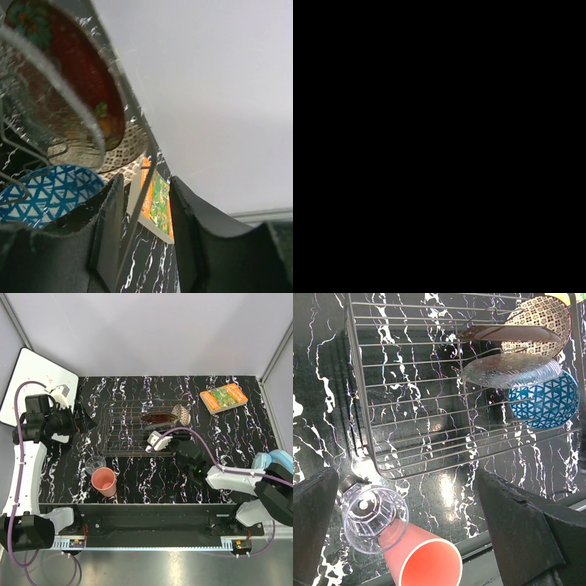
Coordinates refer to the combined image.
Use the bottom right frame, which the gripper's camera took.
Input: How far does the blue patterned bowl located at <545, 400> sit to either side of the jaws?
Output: Right 26.1 cm.
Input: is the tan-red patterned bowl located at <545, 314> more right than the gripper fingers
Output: Yes.
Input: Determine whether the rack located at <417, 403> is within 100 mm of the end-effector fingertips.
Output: No.
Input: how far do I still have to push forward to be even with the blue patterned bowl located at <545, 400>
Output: 28.0 cm.
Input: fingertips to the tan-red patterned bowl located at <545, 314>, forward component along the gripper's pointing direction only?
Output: 34.9 cm.
